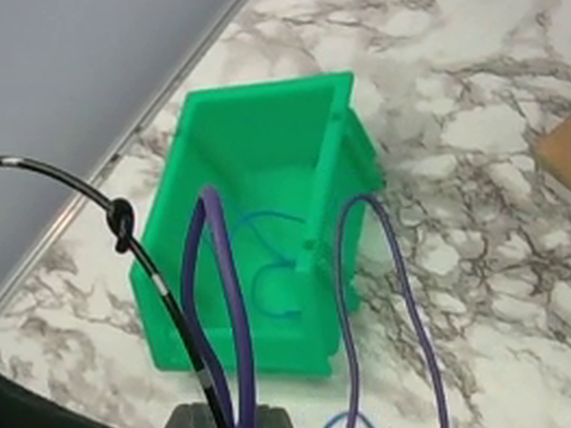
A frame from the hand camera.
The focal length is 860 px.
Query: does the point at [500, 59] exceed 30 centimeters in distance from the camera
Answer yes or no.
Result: Yes
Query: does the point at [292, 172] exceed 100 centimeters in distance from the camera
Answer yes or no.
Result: No
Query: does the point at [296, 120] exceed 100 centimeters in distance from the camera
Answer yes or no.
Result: No
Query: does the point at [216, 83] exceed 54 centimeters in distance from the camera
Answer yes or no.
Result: Yes
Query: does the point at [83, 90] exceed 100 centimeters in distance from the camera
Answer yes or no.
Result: No
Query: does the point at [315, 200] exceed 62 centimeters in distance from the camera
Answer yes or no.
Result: No
